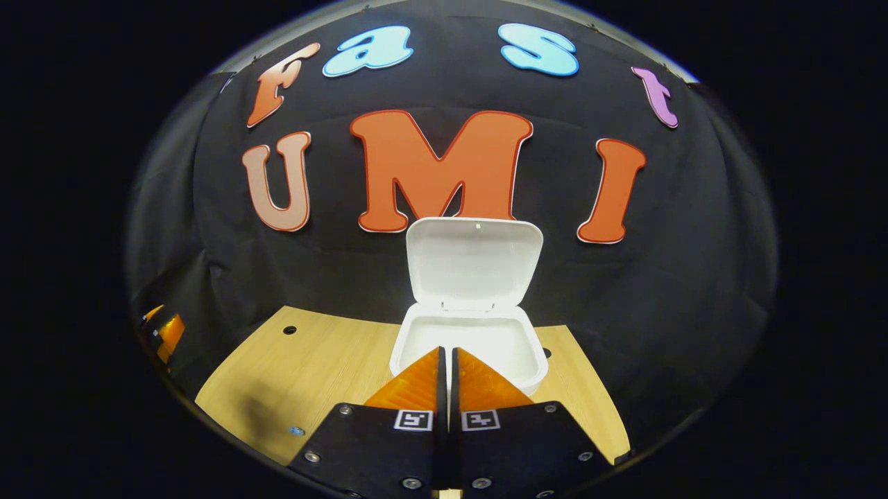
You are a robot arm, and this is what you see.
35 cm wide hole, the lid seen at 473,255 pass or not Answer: Yes.
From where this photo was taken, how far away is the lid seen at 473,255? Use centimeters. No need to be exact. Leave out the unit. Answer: 33
